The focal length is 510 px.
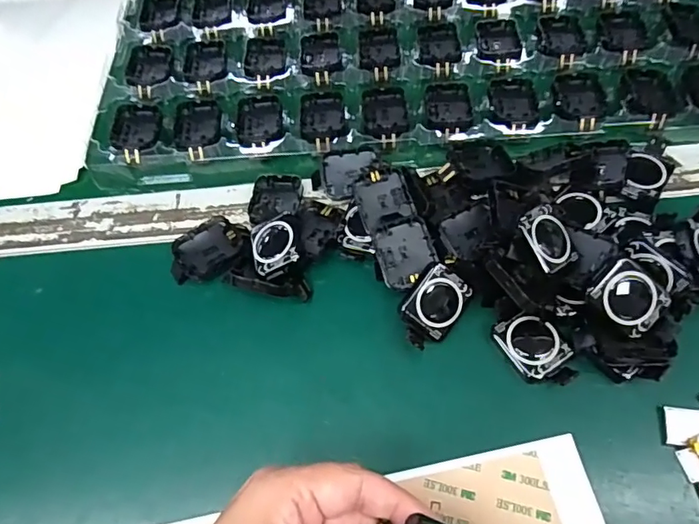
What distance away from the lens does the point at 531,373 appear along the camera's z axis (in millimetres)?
279

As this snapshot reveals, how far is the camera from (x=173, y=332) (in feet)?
1.039

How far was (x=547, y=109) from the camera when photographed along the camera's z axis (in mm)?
359

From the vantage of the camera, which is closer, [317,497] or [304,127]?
[317,497]

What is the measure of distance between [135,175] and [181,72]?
0.097m

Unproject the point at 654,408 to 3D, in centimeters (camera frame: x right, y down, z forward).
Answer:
(16.4, 7.9, 27.3)

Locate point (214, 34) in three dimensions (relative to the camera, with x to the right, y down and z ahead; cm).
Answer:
(-11.1, -18.7, 41.8)

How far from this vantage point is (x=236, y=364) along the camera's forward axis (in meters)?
0.304

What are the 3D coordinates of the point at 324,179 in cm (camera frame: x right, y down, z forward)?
(-1.7, -5.5, 34.1)

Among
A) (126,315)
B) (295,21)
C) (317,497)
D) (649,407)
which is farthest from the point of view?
(295,21)

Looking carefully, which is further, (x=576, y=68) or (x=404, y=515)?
(x=576, y=68)

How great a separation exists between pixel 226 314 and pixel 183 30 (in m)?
0.256

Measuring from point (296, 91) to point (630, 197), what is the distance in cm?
24.2

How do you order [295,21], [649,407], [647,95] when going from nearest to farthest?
[649,407]
[647,95]
[295,21]

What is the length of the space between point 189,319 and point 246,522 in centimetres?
15.5

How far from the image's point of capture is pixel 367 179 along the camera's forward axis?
1.060ft

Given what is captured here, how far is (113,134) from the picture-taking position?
372mm

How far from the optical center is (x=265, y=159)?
1.209 ft

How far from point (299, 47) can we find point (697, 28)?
12.07 inches

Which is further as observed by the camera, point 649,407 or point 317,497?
point 649,407

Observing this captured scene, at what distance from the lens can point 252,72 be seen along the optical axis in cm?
39.6

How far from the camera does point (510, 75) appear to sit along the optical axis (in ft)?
1.233

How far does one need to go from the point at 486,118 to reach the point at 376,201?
4.28 inches
